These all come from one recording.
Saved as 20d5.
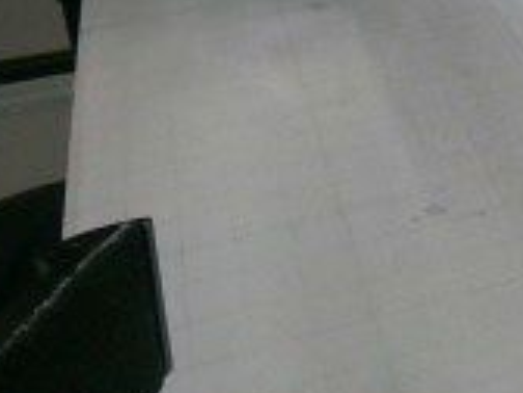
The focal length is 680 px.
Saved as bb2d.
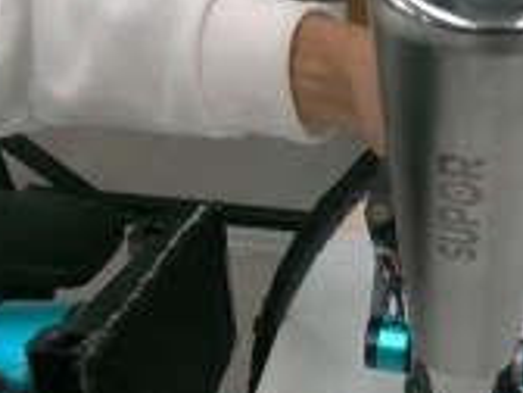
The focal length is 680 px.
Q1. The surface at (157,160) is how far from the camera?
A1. 1956 mm

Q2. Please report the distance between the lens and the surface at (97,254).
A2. 567 mm

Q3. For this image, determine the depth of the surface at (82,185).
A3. 1685 mm

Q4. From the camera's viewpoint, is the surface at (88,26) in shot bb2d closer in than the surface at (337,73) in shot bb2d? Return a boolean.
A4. false

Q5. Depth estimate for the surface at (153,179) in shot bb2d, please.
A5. 1878 mm

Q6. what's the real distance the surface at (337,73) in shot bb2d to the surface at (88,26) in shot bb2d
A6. 146 mm

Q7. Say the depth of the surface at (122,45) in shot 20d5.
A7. 432 mm

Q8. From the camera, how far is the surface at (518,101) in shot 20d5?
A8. 334 mm

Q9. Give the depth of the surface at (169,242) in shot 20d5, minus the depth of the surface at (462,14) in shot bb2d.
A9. 227 mm

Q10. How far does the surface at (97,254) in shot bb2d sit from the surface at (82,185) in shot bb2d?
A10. 1153 mm

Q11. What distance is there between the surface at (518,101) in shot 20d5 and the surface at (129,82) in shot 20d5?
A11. 215 mm

